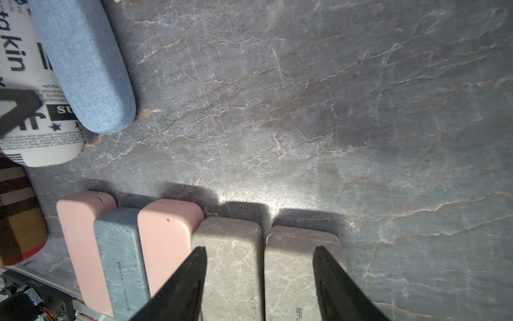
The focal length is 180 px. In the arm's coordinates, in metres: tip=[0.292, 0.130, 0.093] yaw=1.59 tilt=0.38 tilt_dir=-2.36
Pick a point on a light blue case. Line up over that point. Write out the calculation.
Light blue case: at (73, 29)
Where the gripper would land: (281, 195)
Error right in the picture ≈ -0.177 m
Error up in the picture ≈ 0.137 m
Picture right, in the arm's axes = (cos(yaw), sin(yaw)) = (cos(1.59), sin(1.59)) = (-0.019, 1.000)
Picture up, in the arm's axes = (-sin(yaw), cos(yaw)) = (-1.000, -0.019)
Move = error right × picture right + error up × picture up = -0.177 × (-0.019, 1.000) + 0.137 × (-1.000, -0.019) = (-0.134, -0.180) m
New position = tip + move = (0.292, 0.130) + (-0.134, -0.180) = (0.158, -0.050) m
Distance to move = √((-0.134)² + (-0.180)²) = 0.224 m
Already lined up (within 0.02 m)? 0.224 ≥ 0.02, so no
